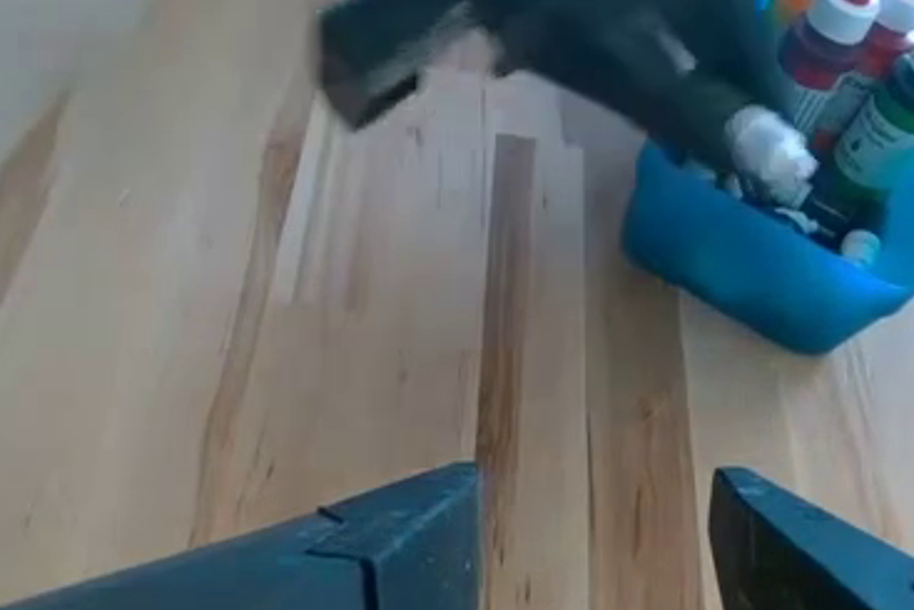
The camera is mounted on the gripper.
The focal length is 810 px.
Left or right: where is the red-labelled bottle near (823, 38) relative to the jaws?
Right.
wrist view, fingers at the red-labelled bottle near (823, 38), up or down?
Up.
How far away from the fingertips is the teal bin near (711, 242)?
0.247 m.
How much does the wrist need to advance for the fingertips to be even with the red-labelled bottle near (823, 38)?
0.284 m.
